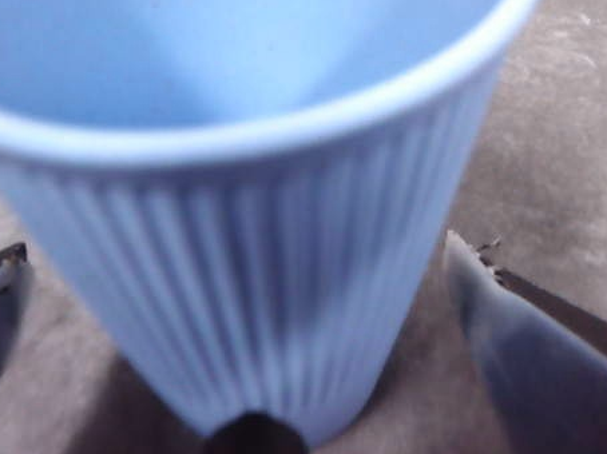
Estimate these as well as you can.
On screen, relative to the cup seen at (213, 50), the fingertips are lower.
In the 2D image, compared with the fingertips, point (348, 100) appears higher.
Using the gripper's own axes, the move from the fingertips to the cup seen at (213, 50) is 0.3 in to the left, 1.7 in up and 0.6 in forward.
